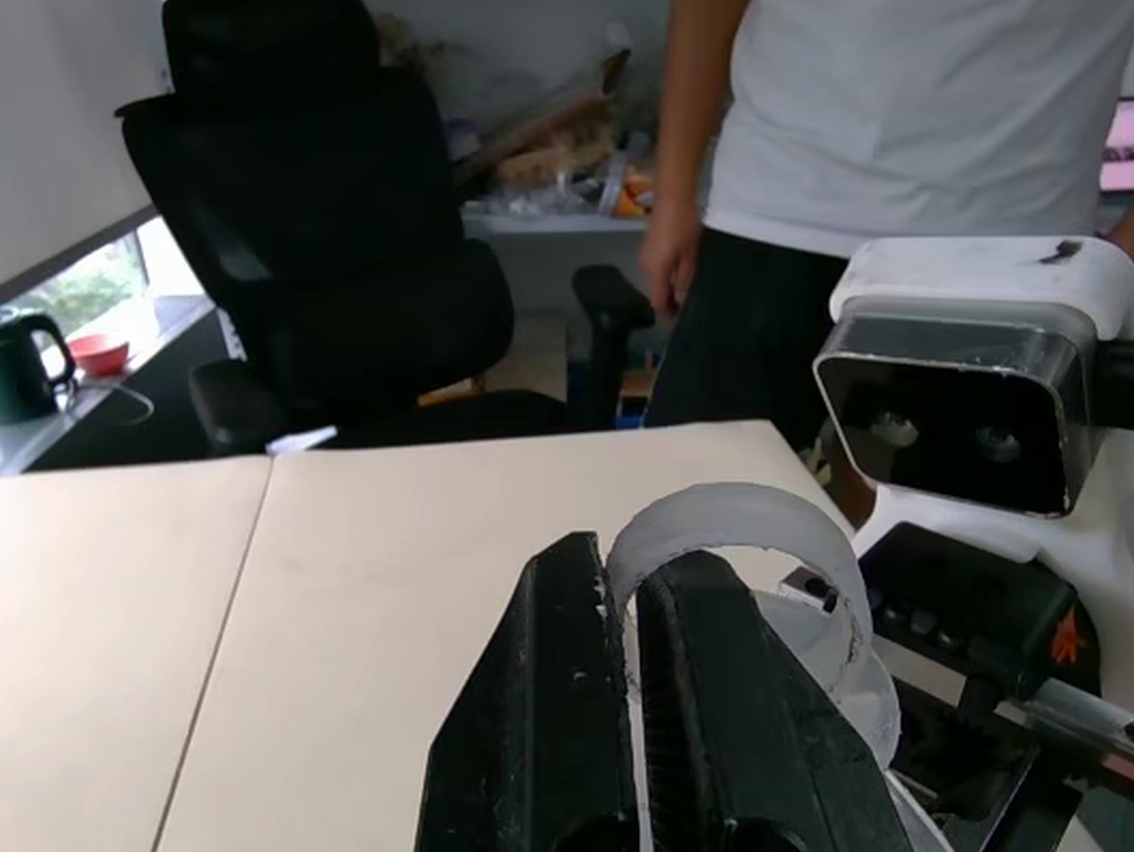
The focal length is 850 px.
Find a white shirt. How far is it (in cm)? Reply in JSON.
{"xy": [903, 108], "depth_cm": 79.8}
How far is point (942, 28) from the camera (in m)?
0.765
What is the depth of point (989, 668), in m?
0.142
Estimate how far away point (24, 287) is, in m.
1.143
